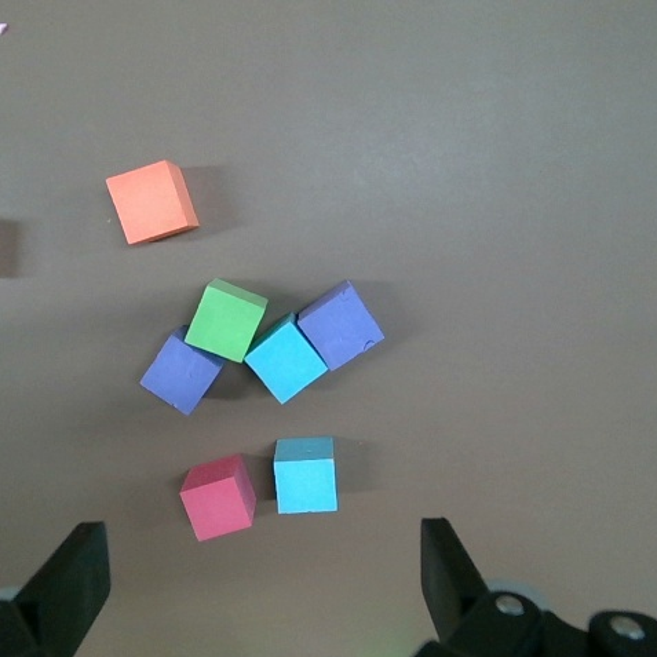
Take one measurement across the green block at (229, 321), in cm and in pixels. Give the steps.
Actual span: about 6.0 cm
Opposite edges: (197, 308), (255, 333)
Apparent span = sqrt((255 - 197)^2 + (333 - 308)^2) = 63 px
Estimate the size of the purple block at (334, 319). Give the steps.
Actual span: about 6.5 cm
Opposite edges: (320, 298), (358, 354)
Apparent span = sqrt((358 - 320)^2 + (354 - 298)^2) = 68 px
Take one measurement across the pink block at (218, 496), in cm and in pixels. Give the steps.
Actual span: about 7.5 cm
Opposite edges: (208, 463), (229, 532)
Apparent span = sqrt((229 - 208)^2 + (532 - 463)^2) = 72 px
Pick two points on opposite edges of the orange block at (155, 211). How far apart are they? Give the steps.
Actual span: about 6.3 cm
Opposite edges: (141, 168), (163, 236)
Apparent span = sqrt((163 - 141)^2 + (236 - 168)^2) = 71 px
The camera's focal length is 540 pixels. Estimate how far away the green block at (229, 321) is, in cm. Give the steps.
Distance from the camera = focal length * actual span / apparent span = 540 * 6.0 / 63 = 51.4 cm
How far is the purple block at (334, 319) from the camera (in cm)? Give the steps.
Distance from the camera = focal length * actual span / apparent span = 540 * 6.5 / 68 = 51.6 cm
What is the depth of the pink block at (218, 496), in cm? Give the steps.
Distance from the camera = focal length * actual span / apparent span = 540 * 7.5 / 72 = 56.2 cm
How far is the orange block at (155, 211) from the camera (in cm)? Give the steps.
Distance from the camera = focal length * actual span / apparent span = 540 * 6.3 / 71 = 47.9 cm
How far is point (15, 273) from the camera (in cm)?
56.1
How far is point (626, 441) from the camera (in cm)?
58.8
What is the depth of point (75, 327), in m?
0.572
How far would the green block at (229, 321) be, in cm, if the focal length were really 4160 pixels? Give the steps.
Distance from the camera = focal length * actual span / apparent span = 4160 * 6.0 / 63 = 396.2 cm
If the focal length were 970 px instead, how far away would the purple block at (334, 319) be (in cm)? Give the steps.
Distance from the camera = focal length * actual span / apparent span = 970 * 6.5 / 68 = 92.7 cm
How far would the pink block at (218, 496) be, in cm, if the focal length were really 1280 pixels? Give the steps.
Distance from the camera = focal length * actual span / apparent span = 1280 * 7.5 / 72 = 133.3 cm
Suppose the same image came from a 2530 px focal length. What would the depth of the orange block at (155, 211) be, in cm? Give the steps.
Distance from the camera = focal length * actual span / apparent span = 2530 * 6.3 / 71 = 224.5 cm
